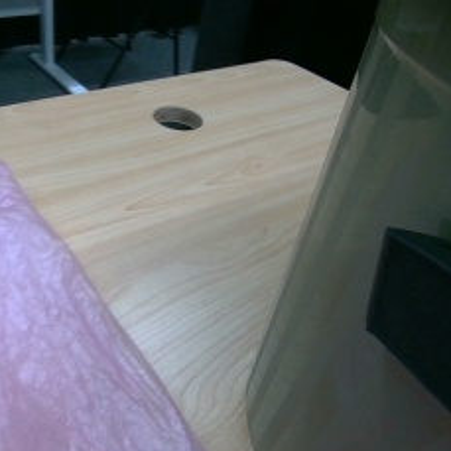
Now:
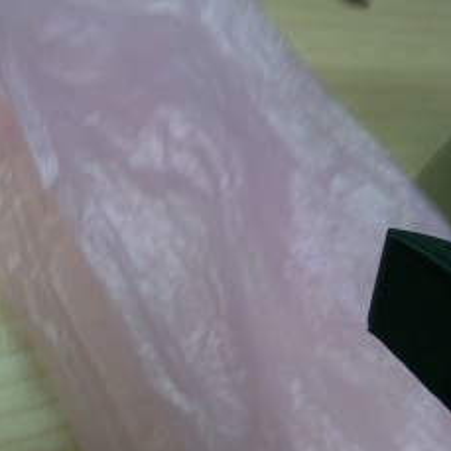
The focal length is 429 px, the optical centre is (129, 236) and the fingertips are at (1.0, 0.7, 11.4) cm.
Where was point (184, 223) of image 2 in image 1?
out of view
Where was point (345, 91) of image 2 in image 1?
[167, 261]
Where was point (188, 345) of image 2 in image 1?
out of view
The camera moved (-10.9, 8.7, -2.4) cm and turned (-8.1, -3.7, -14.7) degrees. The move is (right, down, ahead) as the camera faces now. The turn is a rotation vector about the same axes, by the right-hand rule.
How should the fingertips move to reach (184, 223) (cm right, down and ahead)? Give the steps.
In image 1: out of view, so can't triangulate
Depth ~ 18.9 cm
Right of the camera = (x - centre x) * depth / focal length = (184 - 129) * 18.9 / 429 = 2.4 cm
Down from the camera = (y - centre y) * depth / focal length = (223 - 236) * 18.9 / 429 = -0.6 cm
Offset = (right, down, depth) - fingertips = (2.4, -0.6, 18.9) - (1.0, 0.7, 11.4) = (1.4, -1.3, 7.5) cm
Would the fingertips close on that exact spot? no
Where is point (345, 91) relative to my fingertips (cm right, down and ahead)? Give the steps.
In image 1: (167, 261)
Lens distortion: small
Corrected for the turn = (167, 261) rotated by (8.1, 3.7, 14.7) degrees = (195, 213)
Shift in x = 195 - 345 = -150 px
Pixels from centre = 195 - 129 = 66 px
Depth = (focal length * move right - pixels from centre * move ahead) / shift = (429 * (-10.9) - 66 * (-2.4)) / (-150) = (-4676.1 - (-158.4)) / (-150) = -4517.7 / (-150) = 30.1 cm
Right of the camera ~ 15.3 cm
Down from the camera ~ -10.3 cm
Offset = (right, down, depth) - fingertips = (15.3, -10.3, 30.1) - (1.0, 0.7, 11.4) = (14.3, -11.0, 18.7) cm
Would the fingertips close on that exact spot? no
